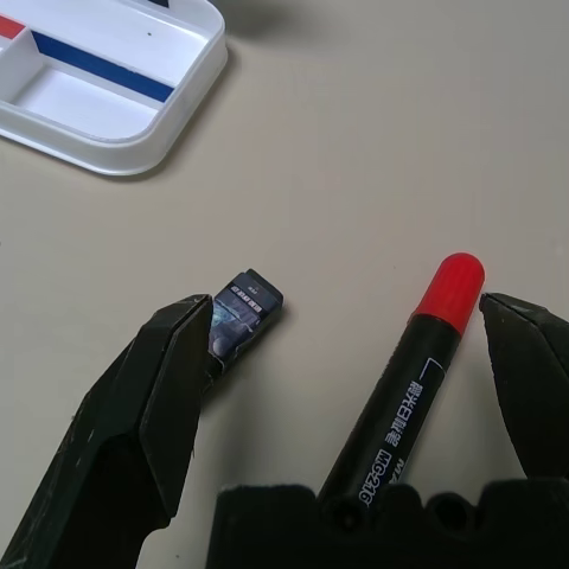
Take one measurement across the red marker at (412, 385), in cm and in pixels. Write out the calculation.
Actual size ≈ 1.6 cm
Edges: (384, 371), (434, 396)
Apparent size = √((434 - 384)² + (396 - 371)²) = 56 px
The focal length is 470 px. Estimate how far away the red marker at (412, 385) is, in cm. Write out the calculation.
Distance from the camera = focal length × actual size / apparent size = 470 × 1.6 / 56 = 13.4 cm
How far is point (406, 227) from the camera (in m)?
0.184
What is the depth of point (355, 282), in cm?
17.1
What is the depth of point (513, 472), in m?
0.152
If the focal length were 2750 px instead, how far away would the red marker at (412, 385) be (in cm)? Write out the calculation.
Distance from the camera = focal length × actual size / apparent size = 2750 × 1.6 / 56 = 78.6 cm
